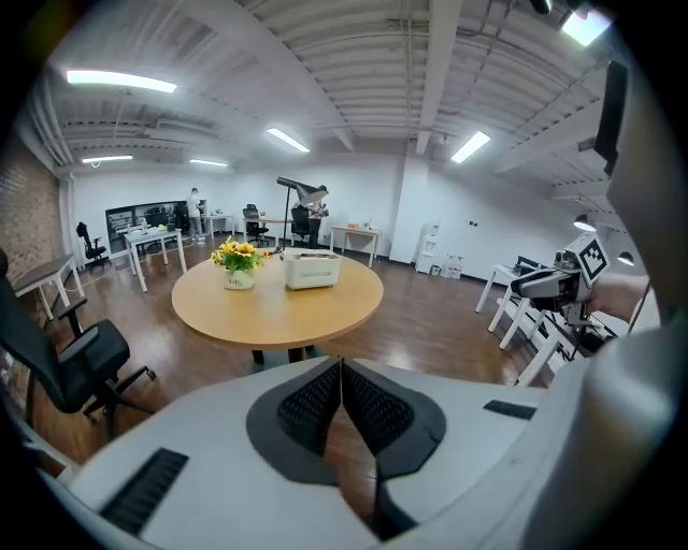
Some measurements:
**Can you tell how far point 324,240 is from the camera? I need it in metres. Format: JSON**
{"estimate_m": 4.37}

**What's the length of the vector from point 285,128 to point 327,167? I need it in metres. Format: JSON**
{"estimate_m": 1.39}

**How far away does point 321,285 sit from the point where this was shot? I need it in metres. Format: JSON**
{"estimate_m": 0.61}

**Give the 3D distance separating point 432,188 and point 324,240. I need it in metres. Format: JSON**
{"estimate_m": 3.00}

**Say the depth of point 285,128. I need it in metres. Format: JSON**
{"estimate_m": 2.66}

